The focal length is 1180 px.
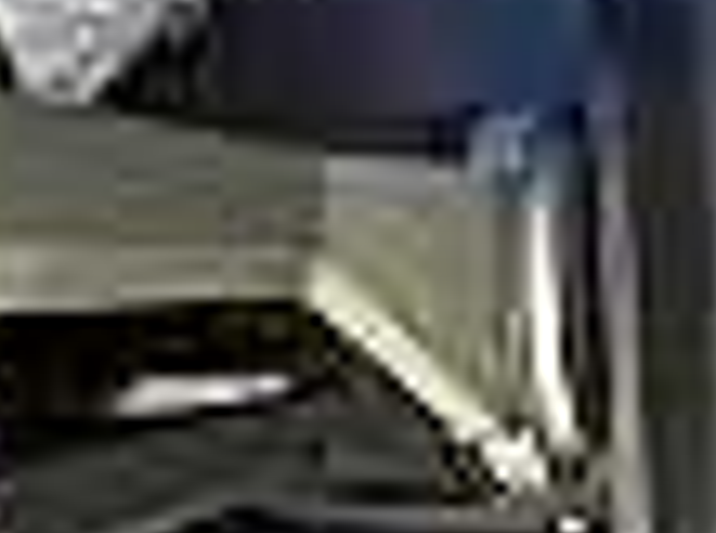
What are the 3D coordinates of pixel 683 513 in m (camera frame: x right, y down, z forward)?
(0.116, 0.088, 0.414)

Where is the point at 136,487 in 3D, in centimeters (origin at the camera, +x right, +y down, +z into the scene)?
(-3.7, 3.8, 21.0)

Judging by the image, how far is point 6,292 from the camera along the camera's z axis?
0.18 metres

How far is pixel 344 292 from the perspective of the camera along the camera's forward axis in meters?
0.25

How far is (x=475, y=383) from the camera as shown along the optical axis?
13.08 inches

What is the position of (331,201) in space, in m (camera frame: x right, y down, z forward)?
(-0.005, -0.014, 0.249)

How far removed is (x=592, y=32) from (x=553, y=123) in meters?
0.07

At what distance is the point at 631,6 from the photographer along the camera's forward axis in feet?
1.38

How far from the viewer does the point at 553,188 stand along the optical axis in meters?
0.36

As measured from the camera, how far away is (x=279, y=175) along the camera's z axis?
0.772ft

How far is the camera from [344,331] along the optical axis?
264 millimetres

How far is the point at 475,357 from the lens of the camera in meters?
0.33

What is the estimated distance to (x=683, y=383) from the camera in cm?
43.7
